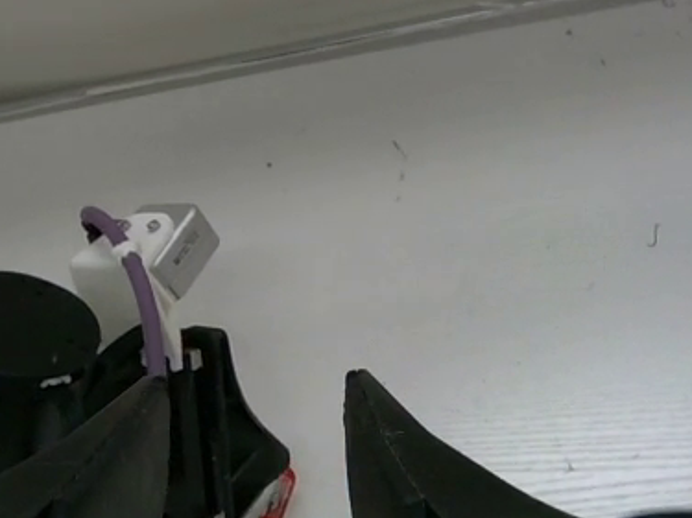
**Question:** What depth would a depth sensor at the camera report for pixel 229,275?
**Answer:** Approximately 55.5 centimeters.

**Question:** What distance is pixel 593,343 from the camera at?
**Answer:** Approximately 47.4 centimeters.

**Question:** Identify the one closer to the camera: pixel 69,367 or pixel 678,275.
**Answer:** Pixel 69,367.

